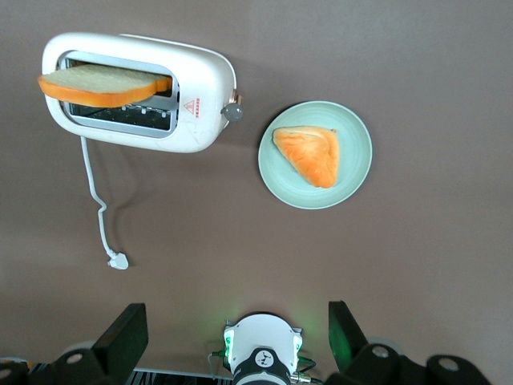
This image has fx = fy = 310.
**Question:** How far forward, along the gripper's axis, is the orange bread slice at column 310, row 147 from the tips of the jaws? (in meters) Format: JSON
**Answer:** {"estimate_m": 0.374}

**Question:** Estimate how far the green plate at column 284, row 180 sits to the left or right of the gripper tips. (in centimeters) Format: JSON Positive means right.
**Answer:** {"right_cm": 5.3}

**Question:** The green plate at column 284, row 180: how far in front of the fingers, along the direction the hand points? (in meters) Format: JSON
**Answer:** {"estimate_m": 0.432}

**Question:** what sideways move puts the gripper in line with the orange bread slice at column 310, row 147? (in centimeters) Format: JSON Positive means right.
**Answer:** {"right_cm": 9.2}

